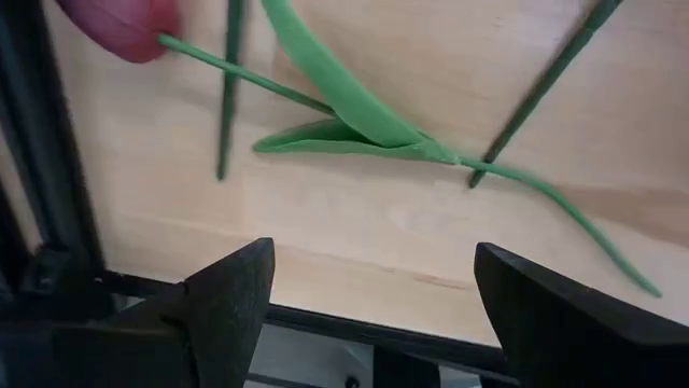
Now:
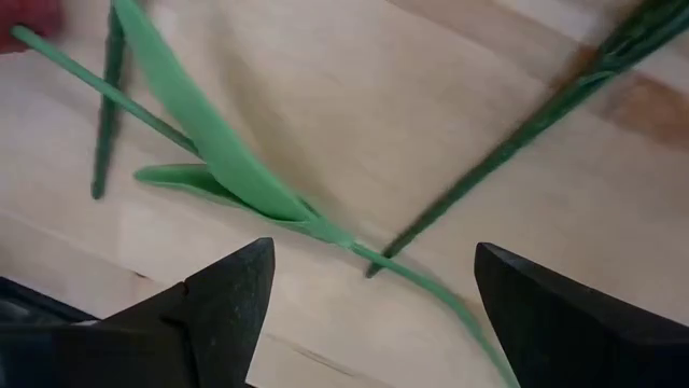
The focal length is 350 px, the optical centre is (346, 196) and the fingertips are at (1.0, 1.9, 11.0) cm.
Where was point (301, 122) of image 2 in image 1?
[387, 61]
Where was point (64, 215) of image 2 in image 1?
[195, 203]
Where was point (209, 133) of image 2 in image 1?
[336, 78]
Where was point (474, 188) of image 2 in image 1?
[558, 78]
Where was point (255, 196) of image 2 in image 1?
[378, 130]
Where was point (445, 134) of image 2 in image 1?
[518, 34]
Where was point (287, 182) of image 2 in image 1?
[398, 112]
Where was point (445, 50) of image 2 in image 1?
out of view
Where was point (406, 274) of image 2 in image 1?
[508, 174]
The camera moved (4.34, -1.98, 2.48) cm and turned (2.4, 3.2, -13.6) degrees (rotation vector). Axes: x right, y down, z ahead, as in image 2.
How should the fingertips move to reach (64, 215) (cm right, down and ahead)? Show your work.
Match in image 1: (195, 203)
Lens distortion: small
With the camera's turn undone = (195, 203) rotated by (-2.4, -3.2, 13.6) degrees = (172, 179)
Shift in x = 172 - 64 = 108 px
Pixels from centre = 172 - 346 = -174 px
Depth = (focal length · move right - pixels from centre · move ahead) / shift = (350 · 4.34 - (-174) · 2.48) / 108 = (1519 - (-431.52)) / 108 = 1950.52 / 108 = 18.1 cm
Right of the camera ≈ -14.8 cm
Down from the camera ≈ 1.0 cm
From the fingertips = (right, down, depth) - fingertips = (-14.8, 1.0, 18.1) - (1.0, 1.9, 11.0) = (-15.8, -0.9, 7.1) cm
Would closing now pinch that exact spot? no
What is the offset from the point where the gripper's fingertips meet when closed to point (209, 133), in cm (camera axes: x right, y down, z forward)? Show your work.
Match in image 1: (336, 78)
Lens distortion: small
With the camera's turn undone = (336, 78) rotated by (-2.4, -3.2, 13.6) degrees = (343, 93)
Shift in x = 343 - 209 = 134 px
Pixels from centre = 343 - 346 = -3 px
Depth = (focal length · move right - pixels from centre · move ahead) / shift = (350 · 4.34 - (-3) · 2.48) / 134 = (1519 - (-7.44)) / 134 = 1526.44 / 134 = 11.4 cm
Right of the camera = (x - centre x) · depth / focal length = (209 - 346) · 11.4 / 350 = -4.5 cm
Down from the camera = (y - centre y) · depth / focal length = (133 - 196) · 11.4 / 350 = -2.1 cm
From the fingertips = (right, down, depth) - fingertips = (-4.5, -2.1, 11.4) - (1.0, 1.9, 11.0) = (-5.5, -4.0, 0.4) cm
Would closing now pinch that exact spot? no
